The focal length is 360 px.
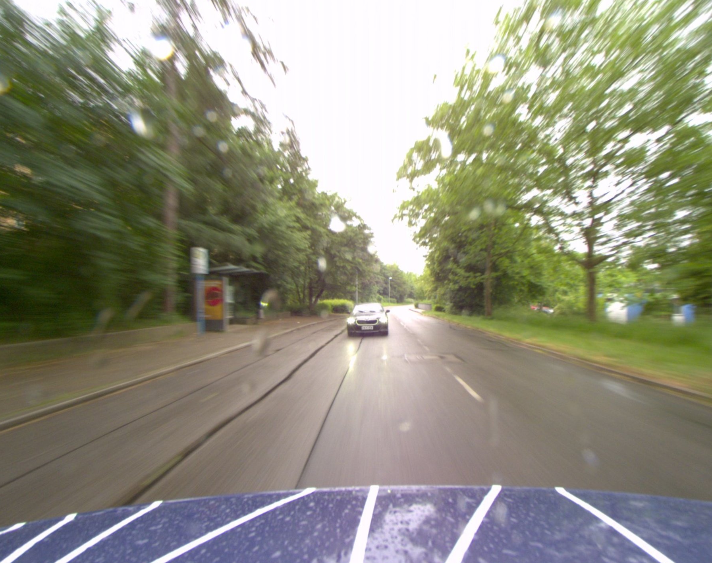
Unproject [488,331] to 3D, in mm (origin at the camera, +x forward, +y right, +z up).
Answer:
(16938, 6390, -2434)

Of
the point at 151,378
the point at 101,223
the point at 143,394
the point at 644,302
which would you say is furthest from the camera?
the point at 644,302

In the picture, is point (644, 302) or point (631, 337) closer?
point (631, 337)

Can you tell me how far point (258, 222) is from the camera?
76.2ft

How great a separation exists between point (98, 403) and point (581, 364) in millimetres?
10185

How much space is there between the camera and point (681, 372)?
6.91m

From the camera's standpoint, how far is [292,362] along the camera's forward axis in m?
10.0

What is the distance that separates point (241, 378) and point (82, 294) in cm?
531

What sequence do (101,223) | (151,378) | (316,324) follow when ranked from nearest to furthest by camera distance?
(151,378), (101,223), (316,324)

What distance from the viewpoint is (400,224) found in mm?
19705

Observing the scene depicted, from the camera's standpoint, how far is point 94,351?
9730mm

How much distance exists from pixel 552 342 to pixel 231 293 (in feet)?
52.1

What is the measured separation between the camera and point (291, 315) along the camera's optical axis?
99.5 feet

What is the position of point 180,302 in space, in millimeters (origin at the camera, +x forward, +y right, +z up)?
(14944, -7040, -890)

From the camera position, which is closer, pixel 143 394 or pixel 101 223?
pixel 143 394

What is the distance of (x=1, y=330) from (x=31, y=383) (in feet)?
5.41

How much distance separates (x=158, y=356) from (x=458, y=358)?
832cm

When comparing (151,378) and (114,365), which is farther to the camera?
(114,365)

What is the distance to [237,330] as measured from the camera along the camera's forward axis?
59.2ft

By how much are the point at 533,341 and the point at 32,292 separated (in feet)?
46.7

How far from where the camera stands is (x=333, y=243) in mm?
36500

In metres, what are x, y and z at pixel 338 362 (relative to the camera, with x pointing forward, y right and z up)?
(10.07, -0.46, -2.29)

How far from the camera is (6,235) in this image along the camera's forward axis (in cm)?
770
